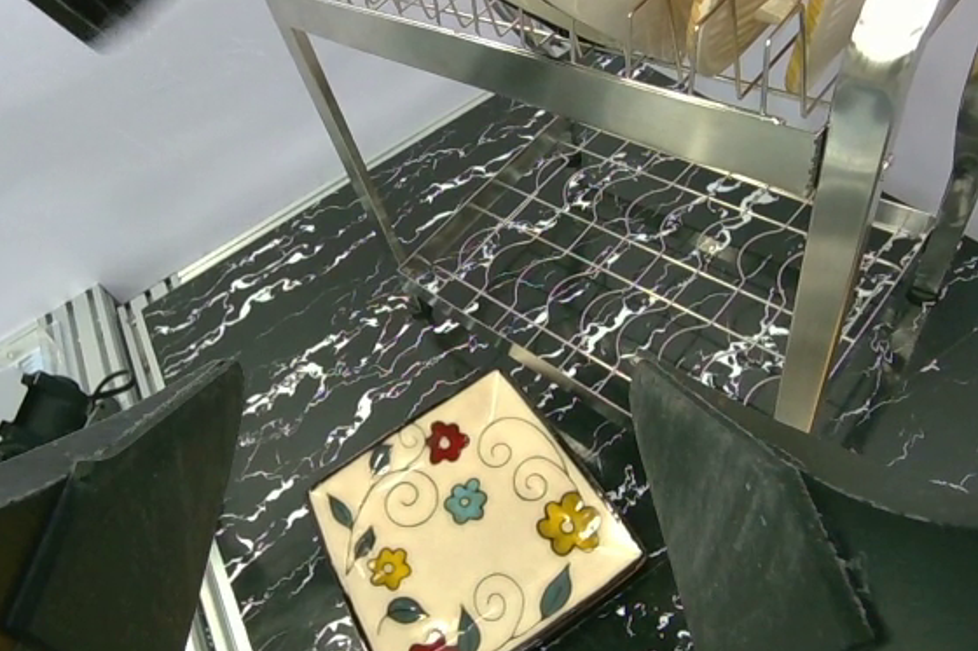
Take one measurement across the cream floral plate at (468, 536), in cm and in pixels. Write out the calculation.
Actual size ≈ 20.6 cm
Opposite edges: (354, 613), (573, 463)
Size in the image = √((573 - 354)² + (613 - 463)²) = 265 px
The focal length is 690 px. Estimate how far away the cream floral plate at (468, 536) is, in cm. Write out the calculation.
Depth = focal length · actual size / size in the image = 690 · 20.6 / 265 = 53.6 cm
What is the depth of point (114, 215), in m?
0.856
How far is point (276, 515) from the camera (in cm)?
61.3
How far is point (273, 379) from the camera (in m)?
0.715
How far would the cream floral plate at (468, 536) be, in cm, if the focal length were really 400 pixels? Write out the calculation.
Depth = focal length · actual size / size in the image = 400 · 20.6 / 265 = 31.1 cm
